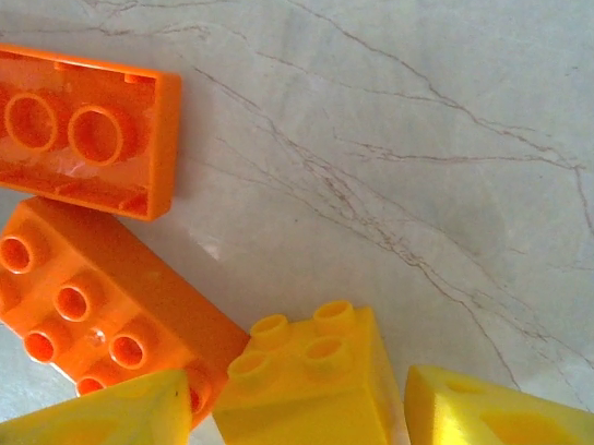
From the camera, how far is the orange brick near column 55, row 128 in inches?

3.6 inches.

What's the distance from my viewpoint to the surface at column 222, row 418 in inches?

3.1 inches.

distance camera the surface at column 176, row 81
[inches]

3.5 inches.

